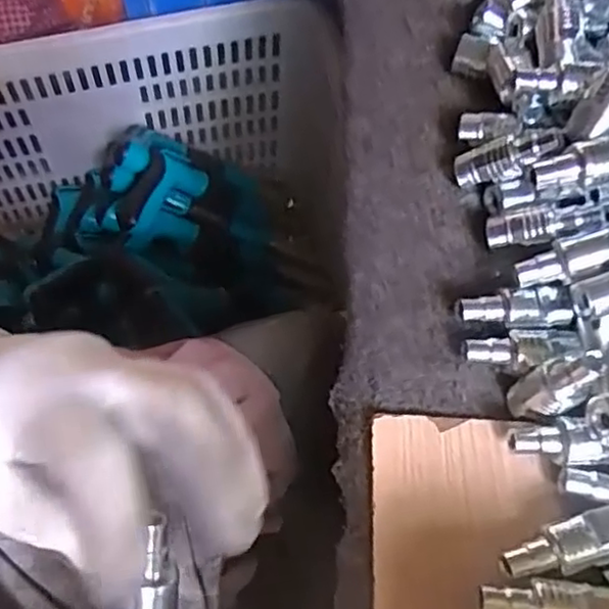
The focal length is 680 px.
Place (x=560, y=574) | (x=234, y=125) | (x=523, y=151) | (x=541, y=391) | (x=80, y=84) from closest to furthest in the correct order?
(x=560, y=574), (x=541, y=391), (x=523, y=151), (x=80, y=84), (x=234, y=125)

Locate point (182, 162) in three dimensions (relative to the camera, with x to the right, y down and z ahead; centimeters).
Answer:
(-15.0, -17.0, 82.8)

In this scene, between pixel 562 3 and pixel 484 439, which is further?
pixel 562 3

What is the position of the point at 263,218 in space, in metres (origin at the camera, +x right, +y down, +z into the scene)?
(-0.058, -0.114, 0.919)

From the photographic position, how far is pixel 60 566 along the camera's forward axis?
0.407m

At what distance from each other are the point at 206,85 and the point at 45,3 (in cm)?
22.5

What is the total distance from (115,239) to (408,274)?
0.527 m

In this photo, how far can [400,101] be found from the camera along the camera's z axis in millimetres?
420

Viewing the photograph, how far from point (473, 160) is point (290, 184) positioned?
703 mm

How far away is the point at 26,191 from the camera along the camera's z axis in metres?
0.931

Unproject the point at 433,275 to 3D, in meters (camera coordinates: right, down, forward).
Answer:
(0.065, -0.014, 0.362)

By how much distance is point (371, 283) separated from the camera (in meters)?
0.365

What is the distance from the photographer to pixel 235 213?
0.908m

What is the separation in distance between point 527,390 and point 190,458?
178 mm

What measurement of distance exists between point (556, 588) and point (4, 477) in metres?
0.220

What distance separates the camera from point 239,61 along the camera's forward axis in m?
0.856

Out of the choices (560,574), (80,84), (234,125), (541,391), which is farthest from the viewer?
(234,125)

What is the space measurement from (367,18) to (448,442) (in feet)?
0.926

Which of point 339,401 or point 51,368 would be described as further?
point 339,401

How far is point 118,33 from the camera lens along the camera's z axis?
772 millimetres

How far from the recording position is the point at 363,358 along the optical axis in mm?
346

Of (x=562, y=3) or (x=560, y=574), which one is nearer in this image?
(x=560, y=574)

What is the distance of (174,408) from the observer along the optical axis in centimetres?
21.4
